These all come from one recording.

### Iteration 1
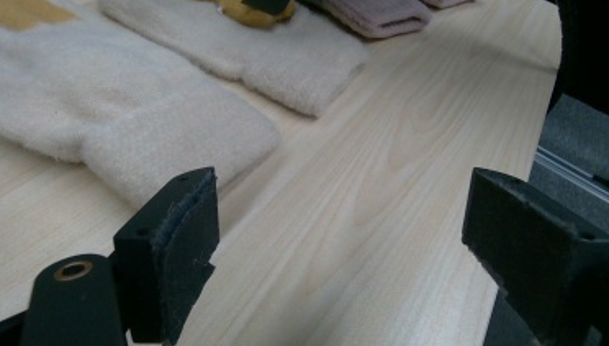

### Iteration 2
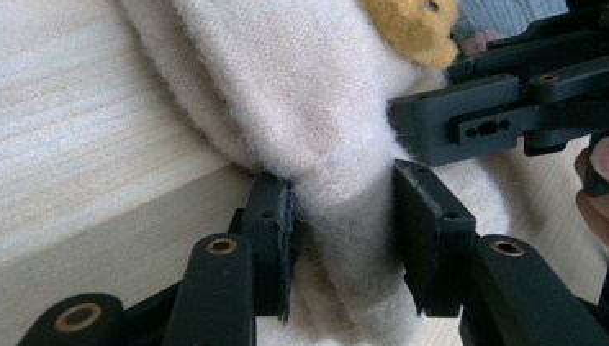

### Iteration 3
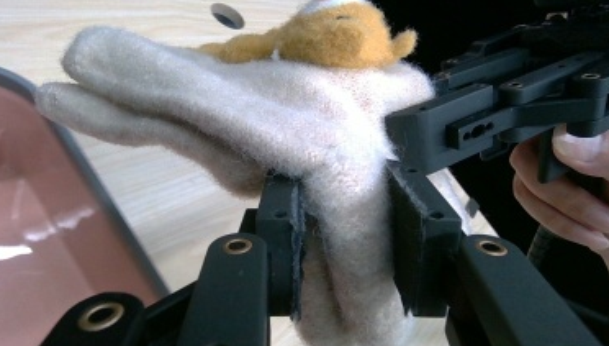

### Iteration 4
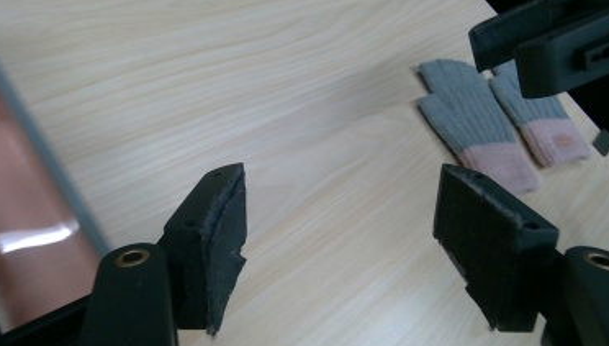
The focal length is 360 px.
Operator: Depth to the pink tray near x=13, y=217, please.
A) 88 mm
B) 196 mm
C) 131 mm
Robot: B
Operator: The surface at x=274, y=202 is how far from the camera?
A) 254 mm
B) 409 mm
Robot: A
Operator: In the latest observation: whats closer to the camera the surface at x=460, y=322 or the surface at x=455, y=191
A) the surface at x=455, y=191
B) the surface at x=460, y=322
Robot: A
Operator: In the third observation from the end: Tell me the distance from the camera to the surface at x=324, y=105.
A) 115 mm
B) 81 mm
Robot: B
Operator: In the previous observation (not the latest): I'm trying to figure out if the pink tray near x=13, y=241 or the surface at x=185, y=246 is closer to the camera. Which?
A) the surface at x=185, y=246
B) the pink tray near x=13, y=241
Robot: B
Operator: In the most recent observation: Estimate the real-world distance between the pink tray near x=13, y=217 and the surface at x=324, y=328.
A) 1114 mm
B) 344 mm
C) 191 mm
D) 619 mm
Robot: C
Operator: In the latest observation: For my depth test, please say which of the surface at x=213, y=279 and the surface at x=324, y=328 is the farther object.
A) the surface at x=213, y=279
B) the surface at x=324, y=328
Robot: B
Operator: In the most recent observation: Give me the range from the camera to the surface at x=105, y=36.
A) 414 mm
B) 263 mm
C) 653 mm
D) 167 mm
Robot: B
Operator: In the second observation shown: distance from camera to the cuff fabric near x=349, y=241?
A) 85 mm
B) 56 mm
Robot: A
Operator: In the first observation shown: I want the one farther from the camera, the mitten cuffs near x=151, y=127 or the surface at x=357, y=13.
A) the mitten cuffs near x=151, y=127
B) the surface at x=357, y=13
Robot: B
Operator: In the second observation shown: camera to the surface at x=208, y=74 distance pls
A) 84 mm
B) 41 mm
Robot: A
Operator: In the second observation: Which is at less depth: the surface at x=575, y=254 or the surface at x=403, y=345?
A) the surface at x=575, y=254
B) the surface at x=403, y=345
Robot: B
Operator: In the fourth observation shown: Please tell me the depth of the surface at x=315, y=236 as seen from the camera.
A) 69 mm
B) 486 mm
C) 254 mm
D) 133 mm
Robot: C
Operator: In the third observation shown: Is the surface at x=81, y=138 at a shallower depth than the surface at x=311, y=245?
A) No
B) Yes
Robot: A
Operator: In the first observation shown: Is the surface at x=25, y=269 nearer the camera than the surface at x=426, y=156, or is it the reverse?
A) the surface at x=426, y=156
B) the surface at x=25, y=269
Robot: B
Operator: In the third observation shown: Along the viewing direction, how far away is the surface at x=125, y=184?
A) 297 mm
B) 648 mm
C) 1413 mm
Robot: A
